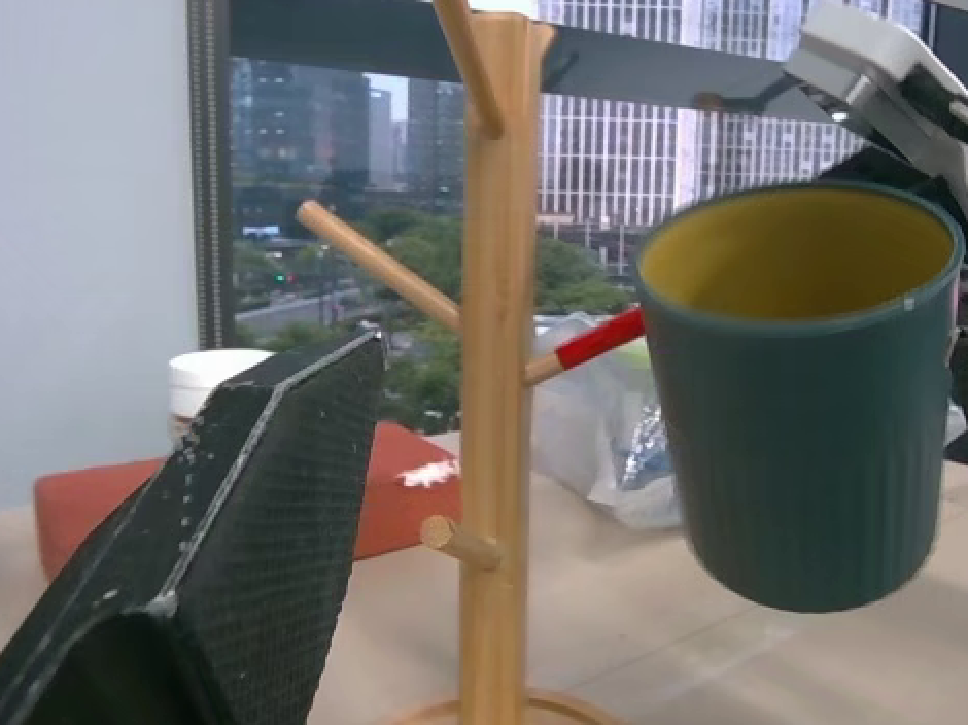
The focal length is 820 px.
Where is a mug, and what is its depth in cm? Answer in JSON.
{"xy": [804, 464], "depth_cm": 20.2}
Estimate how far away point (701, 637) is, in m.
0.429
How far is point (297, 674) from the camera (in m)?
0.072
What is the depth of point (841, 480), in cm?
20.4
